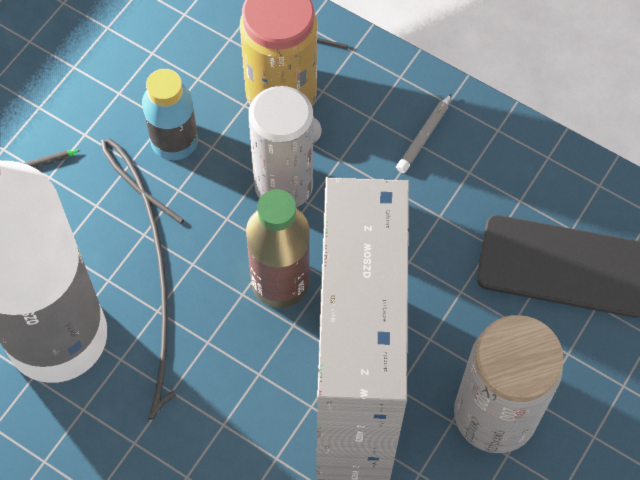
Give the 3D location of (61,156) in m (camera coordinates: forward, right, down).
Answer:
(1.201, -0.237, -0.076)

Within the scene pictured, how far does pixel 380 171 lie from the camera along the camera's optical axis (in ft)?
3.95

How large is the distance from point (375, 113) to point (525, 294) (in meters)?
0.23

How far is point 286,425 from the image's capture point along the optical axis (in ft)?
3.61

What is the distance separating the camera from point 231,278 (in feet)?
3.80

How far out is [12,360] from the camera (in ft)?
3.61

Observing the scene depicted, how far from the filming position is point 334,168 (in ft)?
3.95

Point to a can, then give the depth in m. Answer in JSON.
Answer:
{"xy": [282, 142], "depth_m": 1.069}

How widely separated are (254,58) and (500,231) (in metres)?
0.27

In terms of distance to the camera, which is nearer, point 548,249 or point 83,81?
point 548,249

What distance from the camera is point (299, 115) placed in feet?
3.52

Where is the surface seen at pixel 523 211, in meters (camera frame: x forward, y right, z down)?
(1.188, 0.184, -0.026)

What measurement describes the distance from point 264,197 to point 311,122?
0.09 m

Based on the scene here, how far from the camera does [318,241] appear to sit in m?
1.17

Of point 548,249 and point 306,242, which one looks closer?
point 306,242

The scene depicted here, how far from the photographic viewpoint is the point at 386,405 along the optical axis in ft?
2.94

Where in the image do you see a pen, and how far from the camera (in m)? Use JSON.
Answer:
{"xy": [423, 135], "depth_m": 1.209}

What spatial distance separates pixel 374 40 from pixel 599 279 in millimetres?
319
